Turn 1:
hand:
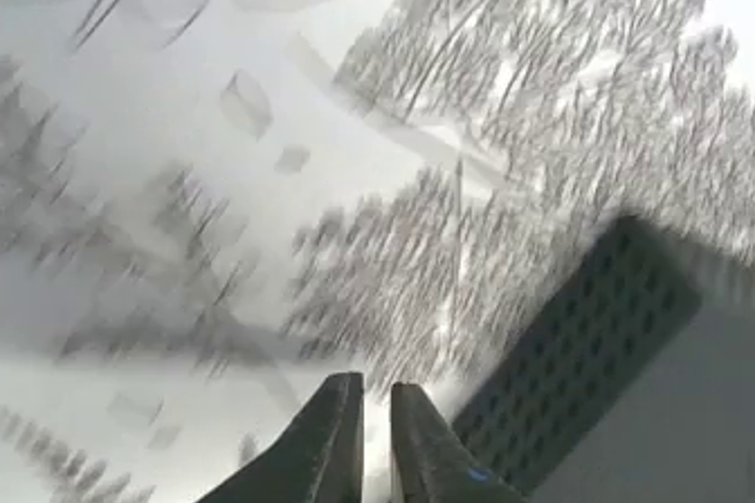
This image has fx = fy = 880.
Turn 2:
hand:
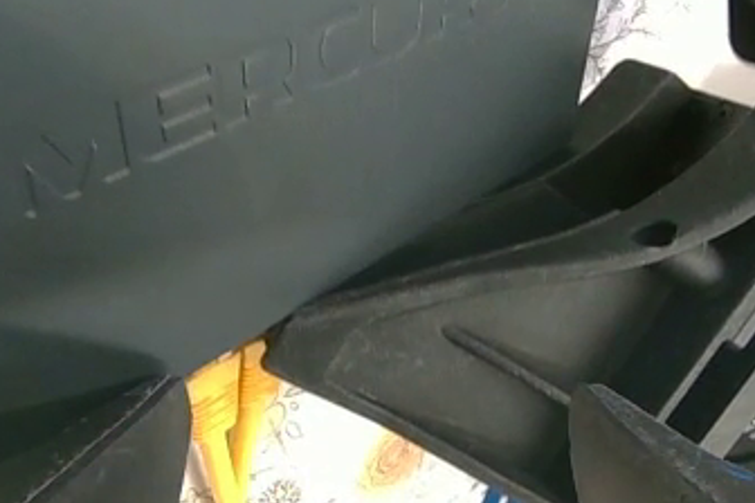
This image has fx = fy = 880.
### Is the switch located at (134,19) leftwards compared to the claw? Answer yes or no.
Yes

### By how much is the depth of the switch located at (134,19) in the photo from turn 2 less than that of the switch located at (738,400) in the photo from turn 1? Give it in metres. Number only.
0.047

